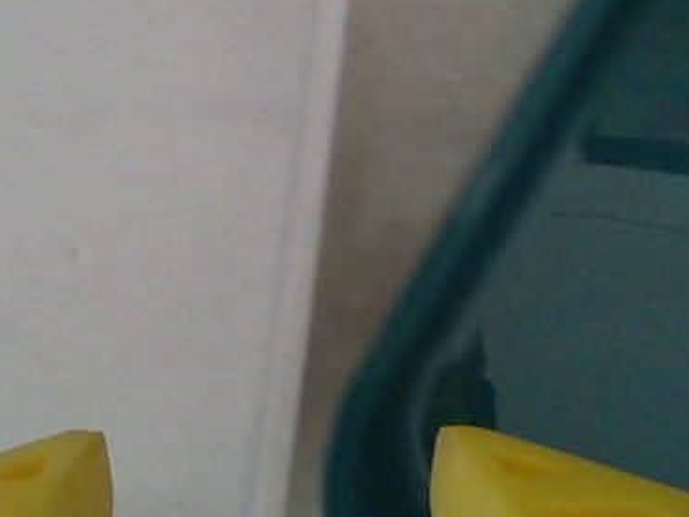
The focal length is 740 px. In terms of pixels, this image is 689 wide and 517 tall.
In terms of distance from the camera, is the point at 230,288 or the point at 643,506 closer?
the point at 643,506

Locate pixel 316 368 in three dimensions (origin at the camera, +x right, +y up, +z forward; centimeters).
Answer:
(-0.8, -3.1, 21.0)

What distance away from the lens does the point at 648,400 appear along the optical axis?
205mm

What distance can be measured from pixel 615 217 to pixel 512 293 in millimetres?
34

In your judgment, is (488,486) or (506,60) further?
(506,60)

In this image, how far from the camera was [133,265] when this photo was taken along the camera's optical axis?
0.214 metres

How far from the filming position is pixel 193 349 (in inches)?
8.39

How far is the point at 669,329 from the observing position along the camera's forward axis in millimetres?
204

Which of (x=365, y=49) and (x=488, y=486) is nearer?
(x=488, y=486)

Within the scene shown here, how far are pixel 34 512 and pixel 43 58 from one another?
0.179 meters

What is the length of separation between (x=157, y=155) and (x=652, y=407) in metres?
0.152

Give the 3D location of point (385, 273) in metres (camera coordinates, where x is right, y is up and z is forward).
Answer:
(0.011, -0.004, 0.209)

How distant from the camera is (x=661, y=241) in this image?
0.204 metres

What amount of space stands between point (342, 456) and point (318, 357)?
0.214 ft

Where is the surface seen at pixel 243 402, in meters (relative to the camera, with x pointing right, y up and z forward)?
(-0.029, -0.041, 0.212)

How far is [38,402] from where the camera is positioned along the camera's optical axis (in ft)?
0.705

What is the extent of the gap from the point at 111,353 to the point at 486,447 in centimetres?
15.3

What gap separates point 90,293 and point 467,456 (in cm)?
15.8

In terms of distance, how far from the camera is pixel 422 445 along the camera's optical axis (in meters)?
0.205

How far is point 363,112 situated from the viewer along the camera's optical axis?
209mm

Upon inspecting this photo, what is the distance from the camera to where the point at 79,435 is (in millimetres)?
86
